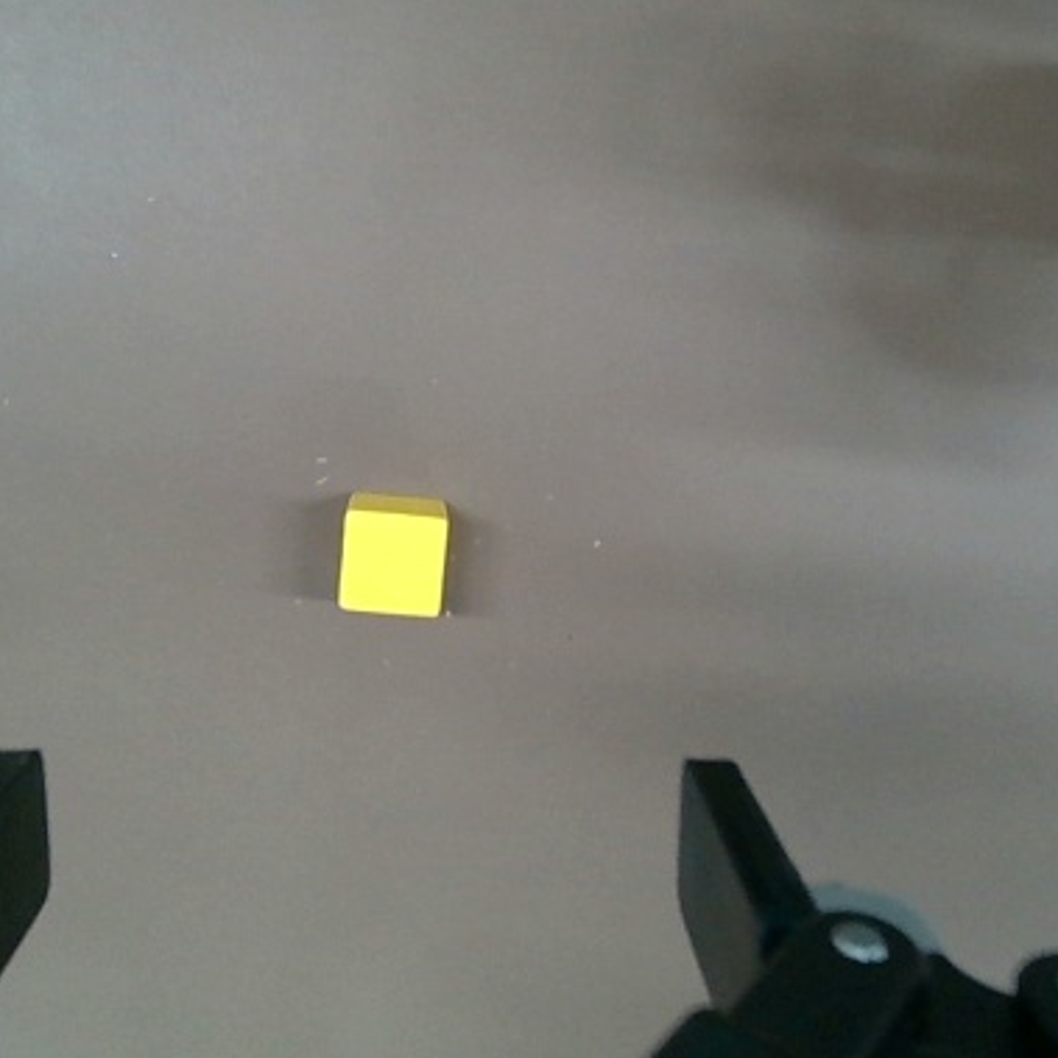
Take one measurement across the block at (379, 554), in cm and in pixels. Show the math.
Physical size ≈ 5.3 cm
Opposite edges: (338, 551), (447, 560)
Size in the image = √((447 − 338)² + (560 − 551)²) = 109 px
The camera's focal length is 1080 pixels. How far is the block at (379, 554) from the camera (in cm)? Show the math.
Distance from the camera = focal length × physical size / size in the image = 1080 × 5.3 / 109 = 52.5 cm
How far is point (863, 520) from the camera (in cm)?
57.4
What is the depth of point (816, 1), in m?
0.548
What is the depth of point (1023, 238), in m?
0.560
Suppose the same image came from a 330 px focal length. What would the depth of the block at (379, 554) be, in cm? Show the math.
Distance from the camera = focal length × physical size / size in the image = 330 × 5.3 / 109 = 16.0 cm
